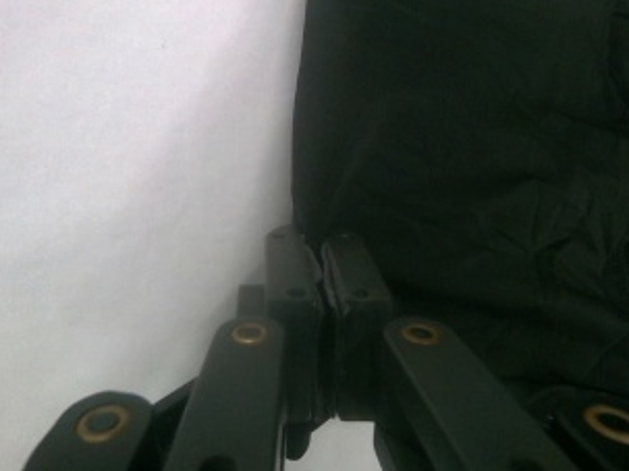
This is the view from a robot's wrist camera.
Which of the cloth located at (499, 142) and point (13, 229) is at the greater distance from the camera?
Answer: the cloth located at (499, 142)
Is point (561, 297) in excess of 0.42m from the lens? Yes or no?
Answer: no
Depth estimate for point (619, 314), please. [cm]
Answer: about 19.3cm
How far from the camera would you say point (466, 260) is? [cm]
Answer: about 16.7cm
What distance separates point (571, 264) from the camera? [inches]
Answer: about 7.3in
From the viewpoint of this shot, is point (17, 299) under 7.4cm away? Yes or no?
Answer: no
